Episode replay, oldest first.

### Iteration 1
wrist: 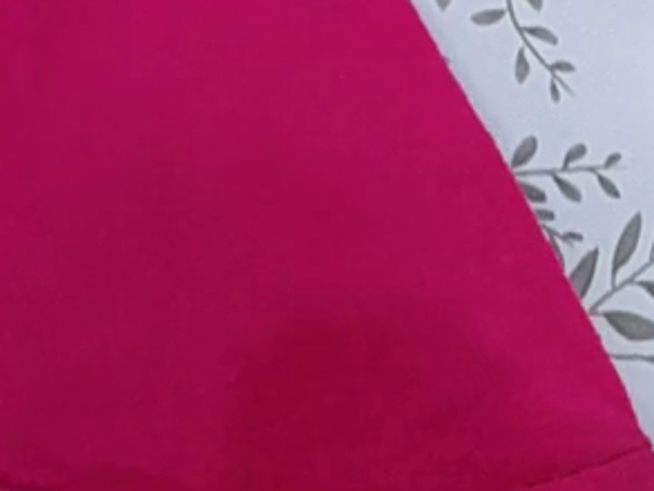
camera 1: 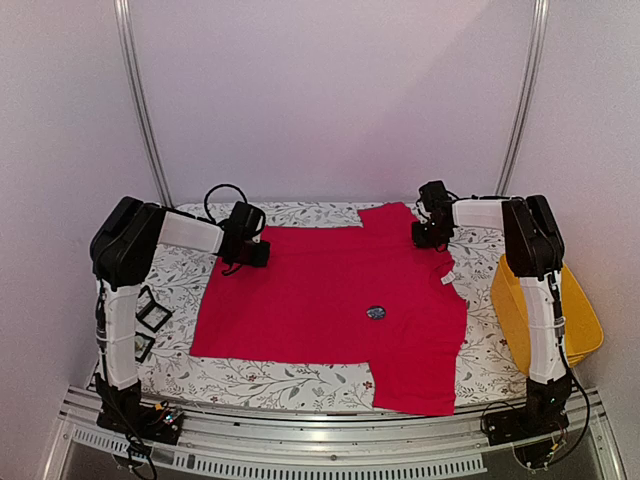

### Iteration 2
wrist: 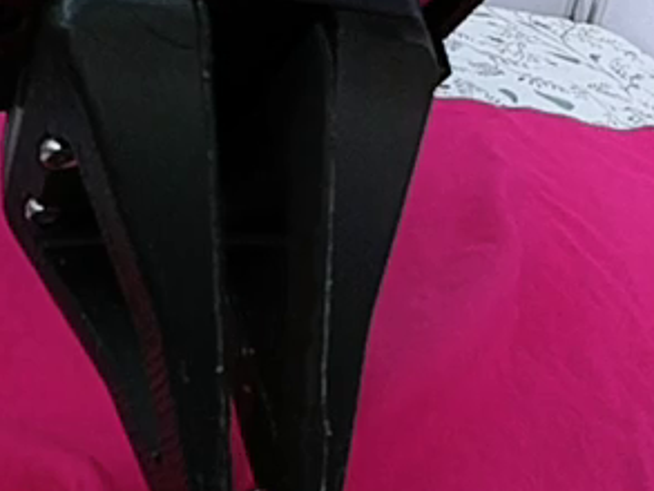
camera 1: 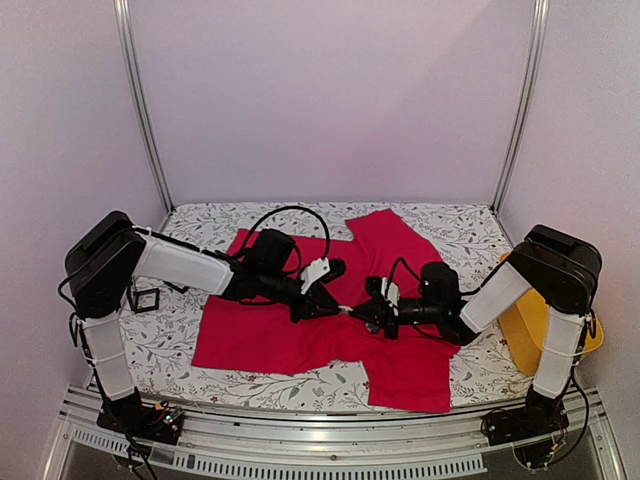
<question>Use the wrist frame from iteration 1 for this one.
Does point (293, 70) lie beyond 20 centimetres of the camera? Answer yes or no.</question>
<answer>no</answer>
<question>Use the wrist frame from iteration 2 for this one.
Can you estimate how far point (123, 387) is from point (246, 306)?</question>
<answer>2.3 centimetres</answer>
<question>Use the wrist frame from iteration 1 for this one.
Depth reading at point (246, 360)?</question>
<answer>9.5 centimetres</answer>
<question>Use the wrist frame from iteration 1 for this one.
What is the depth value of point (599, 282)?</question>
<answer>11.2 centimetres</answer>
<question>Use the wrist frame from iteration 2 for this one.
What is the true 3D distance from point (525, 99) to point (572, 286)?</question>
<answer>22.1 centimetres</answer>
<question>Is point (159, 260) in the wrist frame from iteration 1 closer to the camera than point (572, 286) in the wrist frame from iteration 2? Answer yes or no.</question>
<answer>yes</answer>
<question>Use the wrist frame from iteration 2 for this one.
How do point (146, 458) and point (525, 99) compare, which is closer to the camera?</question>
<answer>point (146, 458)</answer>
